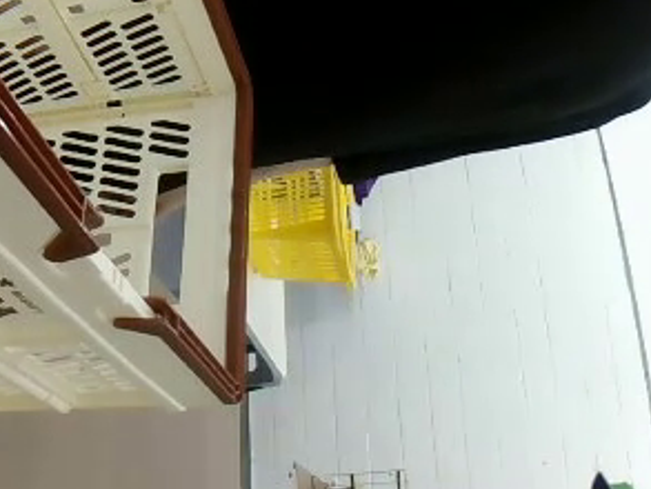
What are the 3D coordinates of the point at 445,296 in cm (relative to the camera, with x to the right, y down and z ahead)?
(65.3, 28.0, 434.8)

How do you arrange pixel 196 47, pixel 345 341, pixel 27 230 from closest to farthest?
pixel 27 230 < pixel 196 47 < pixel 345 341

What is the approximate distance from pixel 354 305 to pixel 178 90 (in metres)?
3.891

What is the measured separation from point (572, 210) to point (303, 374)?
175.7cm

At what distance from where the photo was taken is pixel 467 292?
14.229 ft

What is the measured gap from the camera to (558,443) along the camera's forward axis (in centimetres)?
393.5

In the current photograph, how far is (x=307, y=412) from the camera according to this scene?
14.020 ft

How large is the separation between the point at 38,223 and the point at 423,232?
4290 millimetres

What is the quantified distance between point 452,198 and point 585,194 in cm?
76.2

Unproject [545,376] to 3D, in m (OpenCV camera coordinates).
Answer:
(1.153, 0.683, 4.075)

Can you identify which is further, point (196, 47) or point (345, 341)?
point (345, 341)

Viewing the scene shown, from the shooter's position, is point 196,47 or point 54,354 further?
point 196,47

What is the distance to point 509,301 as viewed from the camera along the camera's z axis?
4.266m

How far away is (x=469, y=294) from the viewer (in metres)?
4.326

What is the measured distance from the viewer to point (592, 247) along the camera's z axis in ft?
14.017

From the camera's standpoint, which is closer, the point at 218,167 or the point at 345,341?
the point at 218,167

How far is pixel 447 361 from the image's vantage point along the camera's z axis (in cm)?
421.8

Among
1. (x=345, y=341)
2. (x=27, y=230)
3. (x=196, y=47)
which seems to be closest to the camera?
(x=27, y=230)

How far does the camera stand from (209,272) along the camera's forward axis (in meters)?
0.522

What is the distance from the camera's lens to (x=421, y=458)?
405.4 centimetres

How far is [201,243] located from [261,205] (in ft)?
2.884

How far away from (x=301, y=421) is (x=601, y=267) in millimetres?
1834

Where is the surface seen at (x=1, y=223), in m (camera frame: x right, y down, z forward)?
(-0.116, -0.009, 0.273)
